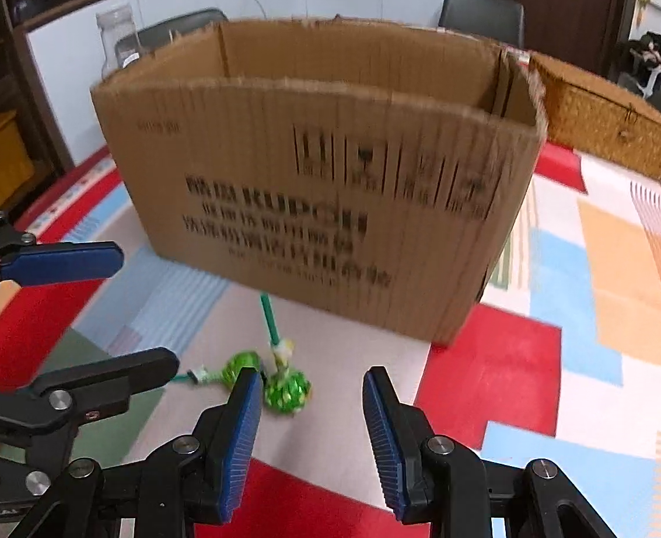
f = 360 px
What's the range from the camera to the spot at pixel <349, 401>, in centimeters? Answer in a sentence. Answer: The spot at pixel <349, 401> sits 19.7 cm from the camera.
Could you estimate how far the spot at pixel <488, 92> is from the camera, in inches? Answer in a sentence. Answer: The z-distance from the camera to the spot at pixel <488, 92> is 8.5 in.
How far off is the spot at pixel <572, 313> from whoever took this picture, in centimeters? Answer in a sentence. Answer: The spot at pixel <572, 313> appears at a camera distance of 23.2 cm.
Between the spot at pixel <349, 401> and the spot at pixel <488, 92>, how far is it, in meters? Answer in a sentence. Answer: Taking depth into account, the spot at pixel <488, 92> and the spot at pixel <349, 401> are 0.226 m apart.
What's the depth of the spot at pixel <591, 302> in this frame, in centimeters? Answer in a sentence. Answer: In camera coordinates, the spot at pixel <591, 302> has a depth of 23.8 cm.
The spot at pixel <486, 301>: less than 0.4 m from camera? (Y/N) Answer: Y
